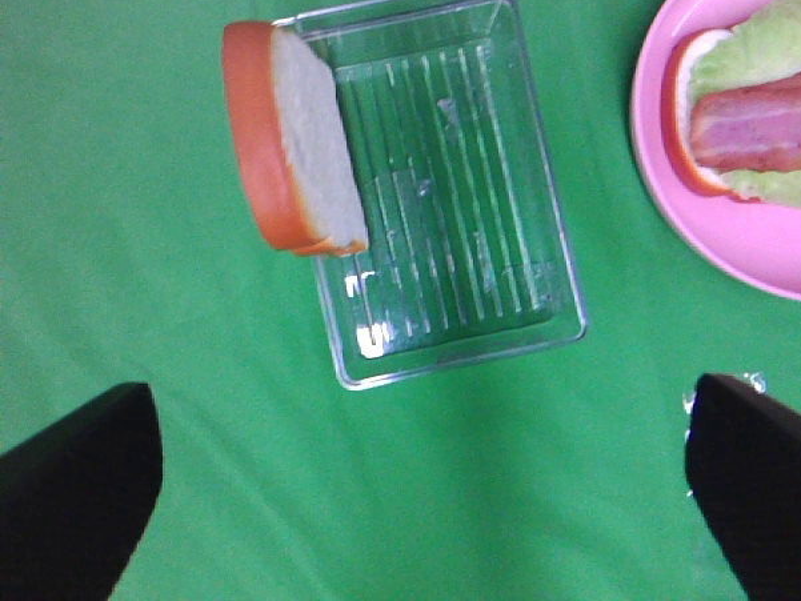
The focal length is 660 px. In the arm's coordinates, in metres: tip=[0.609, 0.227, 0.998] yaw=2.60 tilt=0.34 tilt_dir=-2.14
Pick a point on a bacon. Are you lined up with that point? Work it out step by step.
Bacon: pixel (789, 124)
Going straight down, the gripper lands at: (409, 297)
Gap right in the picture ≈ 0.203 m
Gap up in the picture ≈ 0.100 m
Picture right, in the arm's axes = (cos(yaw), sin(yaw)) = (cos(2.60), sin(2.60)) = (-0.857, 0.516)
Picture up, in the arm's axes = (-sin(yaw), cos(yaw)) = (-0.516, -0.857)
Move = gap right × picture right + gap up × picture up = 0.203 × (-0.857, 0.516) + 0.100 × (-0.516, -0.857) = (-0.226, 0.019) m
Target = tip + move = (0.609, 0.227) + (-0.226, 0.019) = (0.383, 0.246) m
Length of the move = √((-0.226)² + 0.019²) = 0.227 m
Lined up (within 0.02 m)? 0.227 ≥ 0.02, so no
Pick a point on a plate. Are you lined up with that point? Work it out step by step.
Plate: pixel (792, 253)
Going straight down, the gripper lands at: (409, 297)
Gap right in the picture ≈ 0.219 m
Gap up in the picture ≈ 0.030 m
Picture right, in the arm's axes = (cos(yaw), sin(yaw)) = (cos(2.60), sin(2.60)) = (-0.857, 0.516)
Picture up, in the arm's axes = (-sin(yaw), cos(yaw)) = (-0.516, -0.857)
Move = gap right × picture right + gap up × picture up = 0.219 × (-0.857, 0.516) + 0.030 × (-0.516, -0.857) = (-0.203, 0.087) m
Target = tip + move = (0.609, 0.227) + (-0.203, 0.087) = (0.406, 0.314) m
Length of the move = √((-0.203)² + 0.087²) = 0.221 m
Lined up (within 0.02 m)? 0.221 ≥ 0.02, so no
